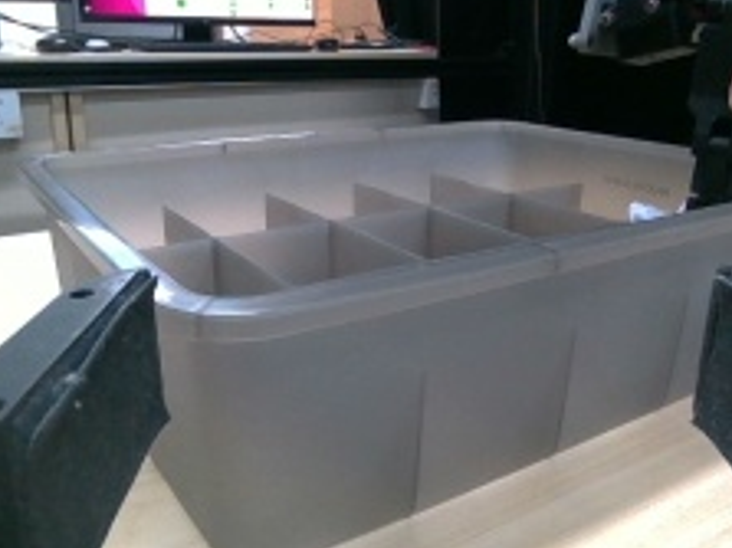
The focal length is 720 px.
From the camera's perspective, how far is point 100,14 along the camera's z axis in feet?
5.329

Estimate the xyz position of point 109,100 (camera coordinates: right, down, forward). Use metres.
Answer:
(-0.473, -0.321, 1.303)

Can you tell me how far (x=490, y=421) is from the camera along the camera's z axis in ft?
0.698

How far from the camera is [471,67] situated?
1428 millimetres

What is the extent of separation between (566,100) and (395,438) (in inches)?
54.69

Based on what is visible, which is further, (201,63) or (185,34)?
(185,34)

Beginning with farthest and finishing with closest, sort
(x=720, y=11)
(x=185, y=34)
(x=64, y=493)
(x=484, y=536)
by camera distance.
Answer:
(x=185, y=34), (x=720, y=11), (x=484, y=536), (x=64, y=493)

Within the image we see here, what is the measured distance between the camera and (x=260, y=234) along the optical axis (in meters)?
0.324

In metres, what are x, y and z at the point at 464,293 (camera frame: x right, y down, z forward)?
(0.024, 0.005, 0.178)

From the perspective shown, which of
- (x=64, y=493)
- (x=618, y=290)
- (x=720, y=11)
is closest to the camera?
(x=64, y=493)

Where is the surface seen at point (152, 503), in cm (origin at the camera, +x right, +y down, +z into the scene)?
(-6.4, 6.9, 21.4)

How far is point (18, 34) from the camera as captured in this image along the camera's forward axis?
1.626 meters

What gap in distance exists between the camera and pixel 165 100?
1.336m

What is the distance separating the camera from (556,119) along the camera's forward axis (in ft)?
4.826

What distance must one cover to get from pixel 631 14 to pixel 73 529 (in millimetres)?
312

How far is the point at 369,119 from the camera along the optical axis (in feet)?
4.958

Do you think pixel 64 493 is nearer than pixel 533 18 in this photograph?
Yes

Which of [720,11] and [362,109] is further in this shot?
[362,109]

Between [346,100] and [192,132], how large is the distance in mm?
324

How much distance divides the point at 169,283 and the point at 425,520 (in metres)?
0.103

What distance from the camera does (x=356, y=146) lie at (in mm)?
425

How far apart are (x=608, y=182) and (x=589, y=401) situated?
20.7 cm

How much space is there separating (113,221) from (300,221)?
93 mm
